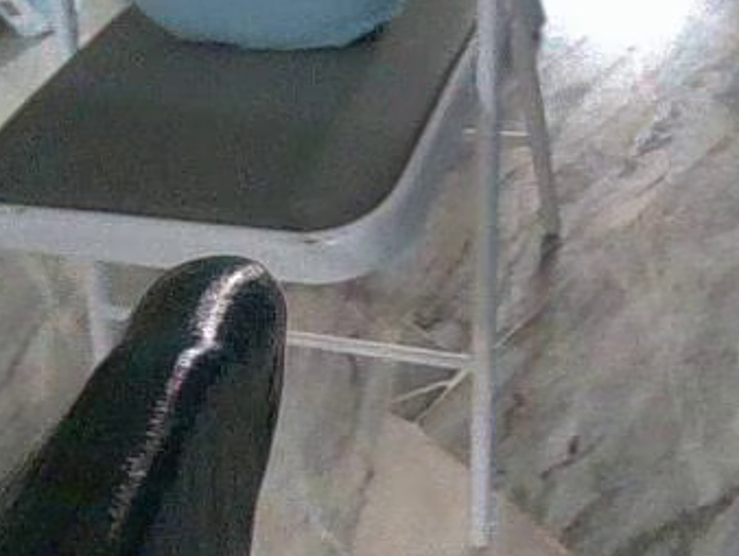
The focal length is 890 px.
### Of the spot at [468, 513] and the spot at [622, 47], is the latter farther from the camera?
Yes

### As seen in the photo, which lies farther from the camera: the spot at [622, 414] or the spot at [661, 119]? Use a full sentence.
Between the spot at [622, 414] and the spot at [661, 119], the more distant from the lens is the spot at [661, 119].

### The spot at [287, 550] is it farther from camera than the spot at [390, 307]?
No

### What is the distance between the camera and the spot at [565, 136]? Use a full sentence.
The spot at [565, 136] appears at a camera distance of 115.6 centimeters.

### If I drew a straight line from the spot at [622, 414] to the spot at [622, 47], how long would it be? Use a full sentence.
The 3D distance between the spot at [622, 414] and the spot at [622, 47] comes to 61.0 centimeters.

